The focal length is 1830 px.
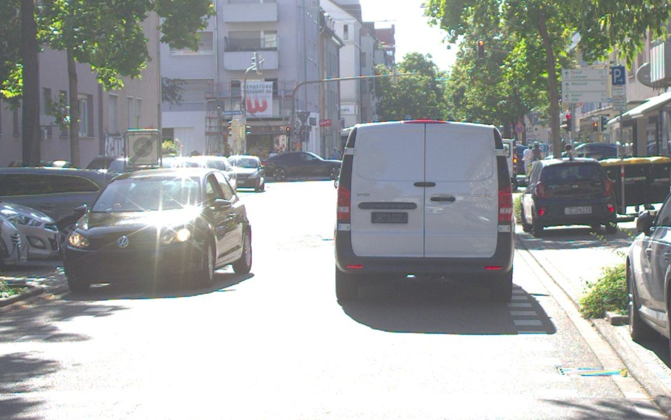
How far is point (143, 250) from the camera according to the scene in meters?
21.7

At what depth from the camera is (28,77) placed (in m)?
40.8

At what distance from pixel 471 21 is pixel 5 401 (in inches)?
1260

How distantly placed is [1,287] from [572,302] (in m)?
6.42

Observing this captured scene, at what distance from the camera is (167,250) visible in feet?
71.0

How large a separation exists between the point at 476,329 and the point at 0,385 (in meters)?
4.94

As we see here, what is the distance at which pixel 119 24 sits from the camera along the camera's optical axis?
3638 centimetres

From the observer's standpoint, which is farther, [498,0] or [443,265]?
[498,0]

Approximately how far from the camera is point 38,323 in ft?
58.6

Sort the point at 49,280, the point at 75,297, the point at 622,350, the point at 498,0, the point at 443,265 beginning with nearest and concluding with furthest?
the point at 622,350 < the point at 443,265 < the point at 75,297 < the point at 49,280 < the point at 498,0

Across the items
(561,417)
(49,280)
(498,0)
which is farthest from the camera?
(498,0)

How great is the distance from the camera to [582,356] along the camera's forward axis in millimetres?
14323

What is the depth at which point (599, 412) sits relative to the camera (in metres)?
11.2

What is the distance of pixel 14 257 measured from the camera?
23.5 m

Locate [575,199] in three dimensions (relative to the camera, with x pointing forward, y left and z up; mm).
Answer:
(34585, -4553, 209)

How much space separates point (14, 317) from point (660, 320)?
706 centimetres

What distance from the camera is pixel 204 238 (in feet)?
72.4

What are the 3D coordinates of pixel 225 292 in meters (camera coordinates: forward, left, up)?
(20.84, 1.25, -0.93)

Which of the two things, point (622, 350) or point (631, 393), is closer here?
point (631, 393)

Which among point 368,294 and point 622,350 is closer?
point 622,350

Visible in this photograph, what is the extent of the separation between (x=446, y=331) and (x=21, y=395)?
488cm

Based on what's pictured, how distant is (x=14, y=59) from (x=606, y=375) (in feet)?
96.7

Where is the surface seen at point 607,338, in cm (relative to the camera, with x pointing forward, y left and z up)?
(1552, -231, -108)
